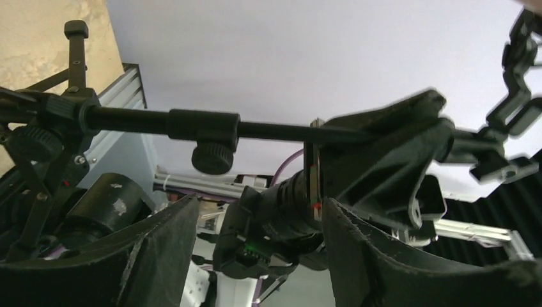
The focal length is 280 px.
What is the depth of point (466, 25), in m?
0.432
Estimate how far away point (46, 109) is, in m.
0.134
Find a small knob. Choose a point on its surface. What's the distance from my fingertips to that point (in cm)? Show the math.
Where the fingertips would meet: pixel (260, 201), depth ≈ 14.8 cm
Small knob: pixel (211, 155), depth ≈ 13.5 cm
Ahead = object depth - fingertip depth = 13.5 - 14.8 = -1.3 cm
Right of the fingertips ≈ -2.3 cm
Down from the fingertips ≈ -2.5 cm
Distance = sqrt(ahead^2 + right^2 + down^2) = sqrt((-1.3)^2 + (-2.3)^2 + (-2.5)^2) = 3.6 cm
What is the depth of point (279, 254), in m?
0.281
